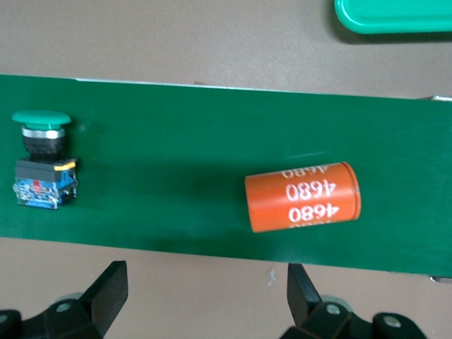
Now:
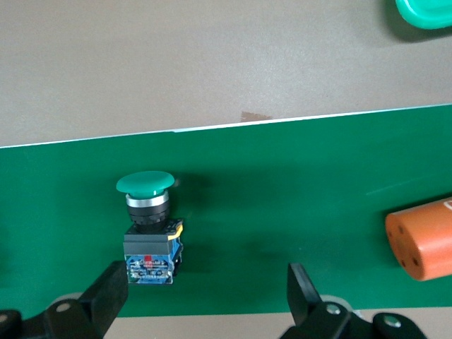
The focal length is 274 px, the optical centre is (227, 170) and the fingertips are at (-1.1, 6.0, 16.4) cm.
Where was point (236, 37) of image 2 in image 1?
[198, 11]
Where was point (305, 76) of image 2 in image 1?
[254, 58]
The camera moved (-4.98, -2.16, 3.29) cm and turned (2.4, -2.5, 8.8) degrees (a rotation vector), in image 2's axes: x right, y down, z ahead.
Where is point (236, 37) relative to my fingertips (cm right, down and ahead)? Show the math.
Same point in image 1: (198, 11)
Lens distortion: small
Without the rotation = (198, 11) rotated by (-2.4, 2.5, -8.8) degrees = (188, 32)
Disparity in x = 188 − 236 = -48 px
Pixels from centre = 188 − 227 = -39 px
Depth = (focal length × move right − pixels from centre × move ahead) / disparity = (274 × (-4.98) − (-39) × 3.29) / (-48) = (-1364.52 − (-128.31)) / (-48) = -1236.21 / (-48) = 25.8 cm
Right of the camera ≈ 0.8 cm
Down from the camera ≈ -12.7 cm
From the fingertips = (right, down, depth) − fingertips = (0.8, -12.7, 25.8) − (-1.1, 6.0, 16.4) = (1.9, -18.7, 9.4) cm
Is that point where the fingertips would close? no
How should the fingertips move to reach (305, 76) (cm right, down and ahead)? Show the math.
Same point in image 1: (254, 58)
Lens distortion: small
Without the rotation = (254, 58) rotated by (-2.4, 2.5, -8.8) degrees = (249, 67)
Disparity in x = 249 − 305 = -56 px
Pixels from centre = 249 − 227 = 22 px
Depth = (focal length × move right − pixels from centre × move ahead) / disparity = (274 × (-4.98) − 22 × 3.29) / (-56) = (-1364.52 − 72.38) / (-56) = -1436.9 / (-56) = 25.7 cm
Right of the camera = (x − centre x) × depth / focal length = (305 − 227) × 25.7 / 274 = 7.3 cm
Down from the camera = (y − centre y) × depth / focal length = (76 − 170) × 25.7 / 274 = -8.8 cm
From the fingertips = (right, down, depth) − fingertips = (7.3, -8.8, 25.7) − (-1.1, 6.0, 16.4) = (8.4, -14.8, 9.3) cm
Is that point where the fingertips would close? no
